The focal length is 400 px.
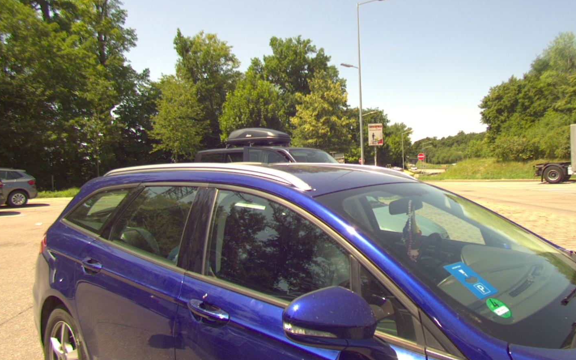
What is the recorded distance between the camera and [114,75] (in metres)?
35.7

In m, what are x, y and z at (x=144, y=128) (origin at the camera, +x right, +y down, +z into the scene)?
(-13.25, -4.66, 37.60)

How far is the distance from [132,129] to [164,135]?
10.4 m

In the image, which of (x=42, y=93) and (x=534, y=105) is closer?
(x=42, y=93)

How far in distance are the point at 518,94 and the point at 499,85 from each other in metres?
3.37

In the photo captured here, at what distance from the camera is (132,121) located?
3764cm

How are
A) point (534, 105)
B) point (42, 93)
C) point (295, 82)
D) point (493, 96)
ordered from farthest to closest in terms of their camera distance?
point (295, 82) → point (493, 96) → point (534, 105) → point (42, 93)

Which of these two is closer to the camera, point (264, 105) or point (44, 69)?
point (44, 69)

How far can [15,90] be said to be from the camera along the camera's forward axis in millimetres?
25262

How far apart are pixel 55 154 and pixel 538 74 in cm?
5154

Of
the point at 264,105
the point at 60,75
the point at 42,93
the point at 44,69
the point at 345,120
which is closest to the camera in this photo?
the point at 345,120

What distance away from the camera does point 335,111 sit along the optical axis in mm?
24284

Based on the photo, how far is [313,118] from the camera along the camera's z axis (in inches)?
943

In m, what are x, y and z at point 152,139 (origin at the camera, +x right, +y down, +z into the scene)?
(-12.69, -3.76, 38.27)

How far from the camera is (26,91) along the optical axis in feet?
83.0

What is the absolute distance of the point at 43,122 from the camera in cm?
2646

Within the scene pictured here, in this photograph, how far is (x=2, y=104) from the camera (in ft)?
87.4

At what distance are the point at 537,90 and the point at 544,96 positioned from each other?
0.99 meters

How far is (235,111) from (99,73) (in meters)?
11.0

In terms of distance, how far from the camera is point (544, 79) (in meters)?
45.6

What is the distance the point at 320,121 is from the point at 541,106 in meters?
35.1

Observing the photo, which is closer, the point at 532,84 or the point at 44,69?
the point at 44,69

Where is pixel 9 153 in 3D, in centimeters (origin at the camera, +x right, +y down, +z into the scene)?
(-1762, -167, 2608)
